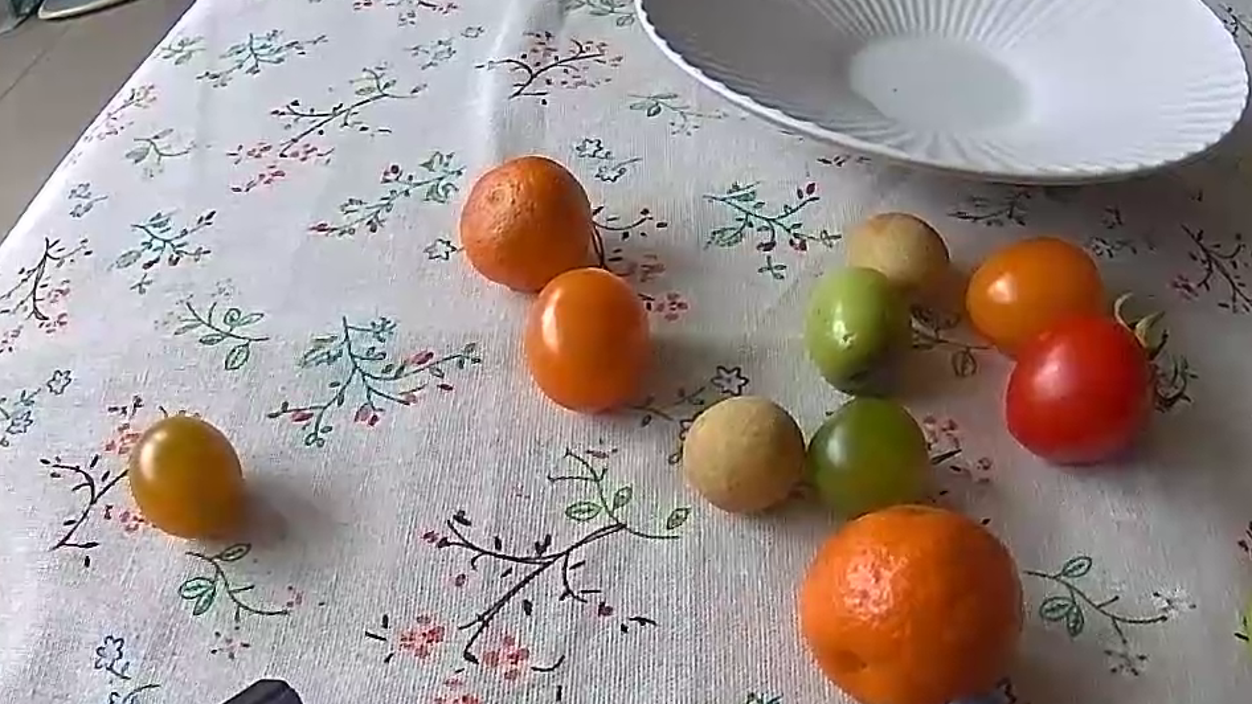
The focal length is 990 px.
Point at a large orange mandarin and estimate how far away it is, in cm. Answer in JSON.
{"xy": [912, 606], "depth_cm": 16.7}
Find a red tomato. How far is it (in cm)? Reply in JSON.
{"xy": [1081, 380], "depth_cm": 20.4}
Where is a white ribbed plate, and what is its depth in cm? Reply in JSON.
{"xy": [919, 27], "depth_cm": 33.5}
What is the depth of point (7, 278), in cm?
30.0
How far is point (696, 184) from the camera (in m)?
0.296
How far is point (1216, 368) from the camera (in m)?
0.241
